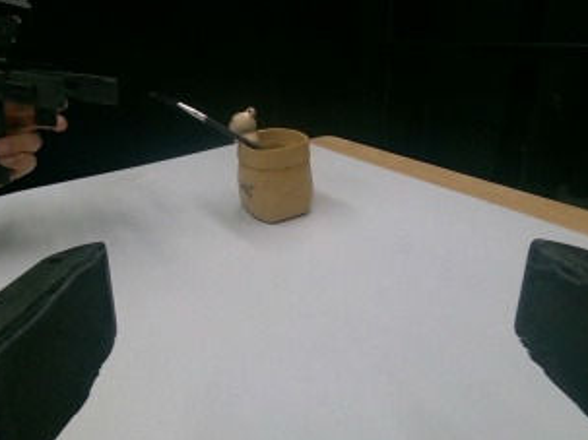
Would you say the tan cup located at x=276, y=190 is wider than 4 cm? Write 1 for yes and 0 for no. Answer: 1
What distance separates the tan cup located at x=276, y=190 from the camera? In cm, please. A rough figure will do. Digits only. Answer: 41
